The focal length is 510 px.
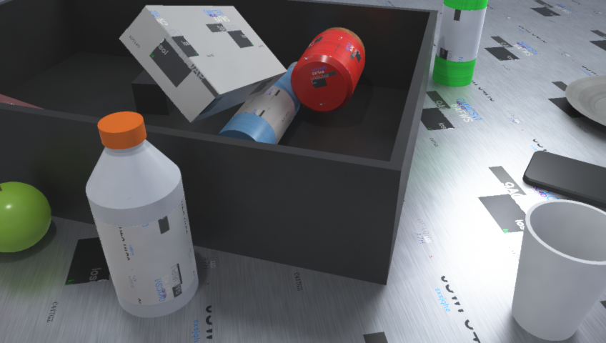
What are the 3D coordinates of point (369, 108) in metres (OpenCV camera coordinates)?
(0.092, -0.086, 0.705)

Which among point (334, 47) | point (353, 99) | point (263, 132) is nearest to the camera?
point (263, 132)

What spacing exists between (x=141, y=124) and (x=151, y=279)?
0.121 meters

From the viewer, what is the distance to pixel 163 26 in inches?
16.97

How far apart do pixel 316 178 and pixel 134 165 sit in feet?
0.445

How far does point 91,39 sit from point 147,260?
24.23 inches

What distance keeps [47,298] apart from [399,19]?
0.542 m

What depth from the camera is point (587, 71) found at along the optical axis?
2.688 ft

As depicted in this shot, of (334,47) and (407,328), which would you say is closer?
(407,328)

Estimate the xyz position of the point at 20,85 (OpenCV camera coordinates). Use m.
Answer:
(-0.426, -0.130, 0.770)

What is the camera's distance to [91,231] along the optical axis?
19.64 inches

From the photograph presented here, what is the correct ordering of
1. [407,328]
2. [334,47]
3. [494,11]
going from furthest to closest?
[494,11] → [334,47] → [407,328]

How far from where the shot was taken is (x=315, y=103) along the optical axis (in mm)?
631

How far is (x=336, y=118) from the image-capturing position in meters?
0.683

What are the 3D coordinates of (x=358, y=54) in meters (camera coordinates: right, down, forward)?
(0.070, -0.147, 0.643)

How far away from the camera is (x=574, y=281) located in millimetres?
347

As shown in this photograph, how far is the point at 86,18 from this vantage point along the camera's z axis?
0.844m

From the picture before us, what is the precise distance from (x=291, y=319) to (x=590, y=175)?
378mm

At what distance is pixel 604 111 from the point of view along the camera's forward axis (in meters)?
0.696

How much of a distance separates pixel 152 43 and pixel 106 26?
46.6cm

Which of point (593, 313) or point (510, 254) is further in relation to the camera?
point (510, 254)

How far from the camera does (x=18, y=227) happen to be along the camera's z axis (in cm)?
44.6

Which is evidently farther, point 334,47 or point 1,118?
point 334,47
